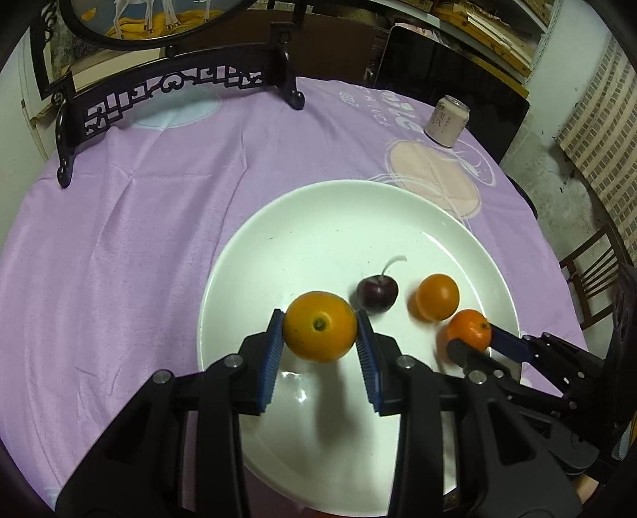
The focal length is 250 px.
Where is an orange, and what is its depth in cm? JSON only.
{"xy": [319, 322], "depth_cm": 9.8}
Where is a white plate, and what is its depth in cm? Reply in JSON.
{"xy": [319, 445], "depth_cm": 11.7}
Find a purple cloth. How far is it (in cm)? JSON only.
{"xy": [155, 191], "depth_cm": 20.0}
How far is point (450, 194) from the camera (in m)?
0.289
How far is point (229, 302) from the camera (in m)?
0.138
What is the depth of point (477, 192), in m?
0.311
